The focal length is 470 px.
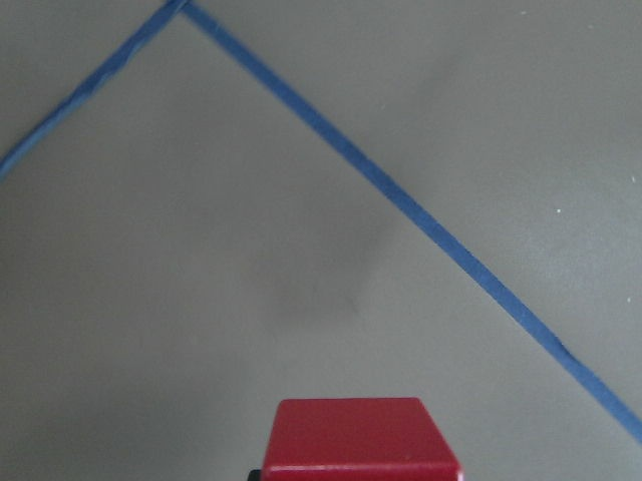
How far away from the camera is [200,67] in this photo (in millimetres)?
264

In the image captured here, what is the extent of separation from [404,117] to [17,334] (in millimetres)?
245

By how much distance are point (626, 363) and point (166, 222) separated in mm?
279

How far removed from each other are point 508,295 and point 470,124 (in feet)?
0.335

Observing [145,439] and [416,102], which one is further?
[416,102]

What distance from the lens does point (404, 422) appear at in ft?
0.455

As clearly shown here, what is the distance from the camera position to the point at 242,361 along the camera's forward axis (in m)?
0.257

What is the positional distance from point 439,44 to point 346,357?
19.1 cm

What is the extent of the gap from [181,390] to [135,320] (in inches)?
1.79

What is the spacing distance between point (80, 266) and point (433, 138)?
21.1cm

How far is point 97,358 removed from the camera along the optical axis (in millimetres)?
251

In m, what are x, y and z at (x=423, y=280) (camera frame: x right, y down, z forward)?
(0.059, 0.021, 0.268)

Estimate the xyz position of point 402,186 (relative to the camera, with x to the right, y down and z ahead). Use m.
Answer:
(0.047, -0.033, 0.270)

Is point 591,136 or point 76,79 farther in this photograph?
point 591,136

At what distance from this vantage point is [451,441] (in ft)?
0.867

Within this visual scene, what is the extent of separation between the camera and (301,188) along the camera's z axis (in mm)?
265

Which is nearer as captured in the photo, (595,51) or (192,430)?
(192,430)

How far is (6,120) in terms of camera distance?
254 mm

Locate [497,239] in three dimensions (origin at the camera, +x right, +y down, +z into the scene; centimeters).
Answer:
(10.2, -0.2, 27.3)

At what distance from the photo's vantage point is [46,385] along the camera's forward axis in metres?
0.248

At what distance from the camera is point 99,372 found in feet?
0.824
